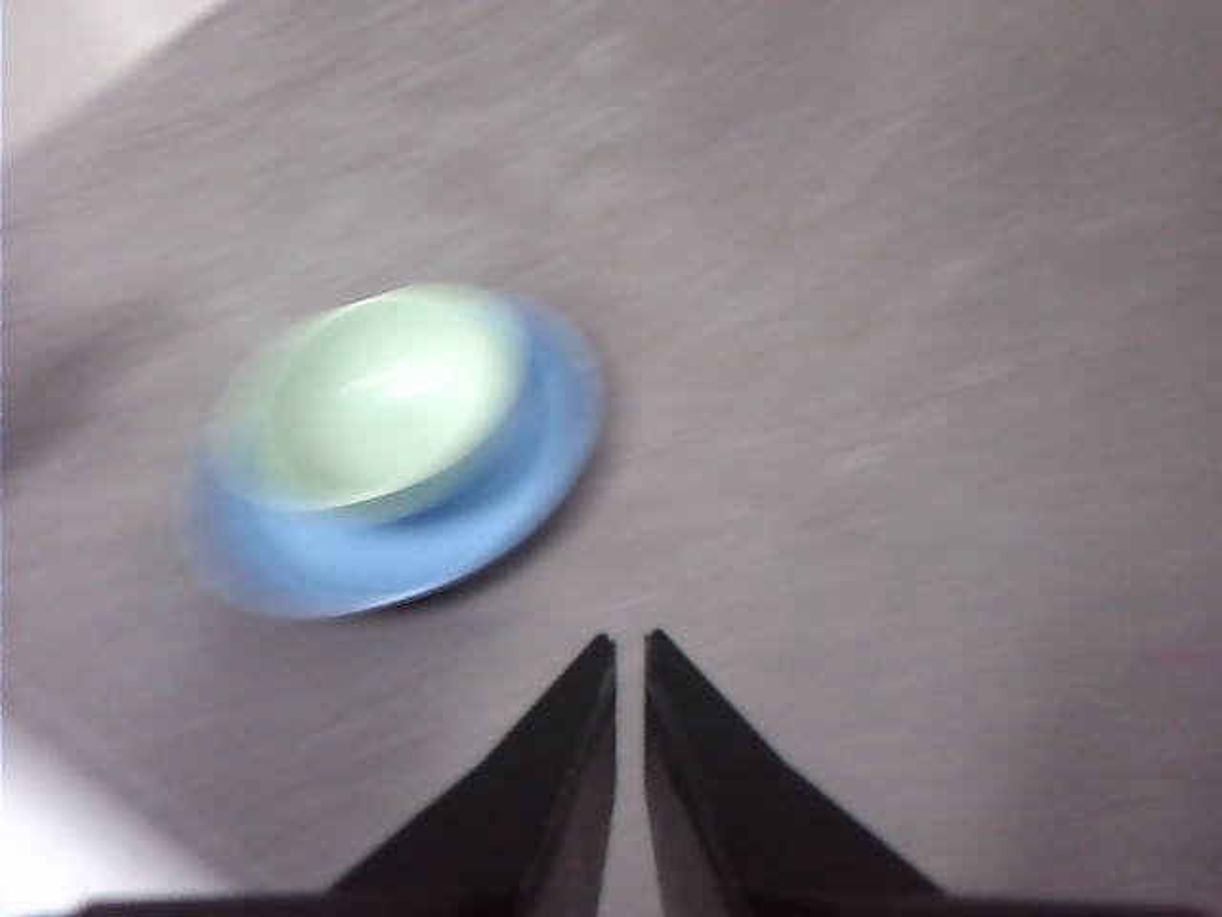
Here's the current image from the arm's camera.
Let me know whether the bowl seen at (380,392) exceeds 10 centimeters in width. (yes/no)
Yes
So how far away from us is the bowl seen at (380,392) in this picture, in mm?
Roughly 485 millimeters
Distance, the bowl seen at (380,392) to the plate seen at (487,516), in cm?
Roughly 10.4 centimeters
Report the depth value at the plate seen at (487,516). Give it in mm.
Roughly 441 millimeters
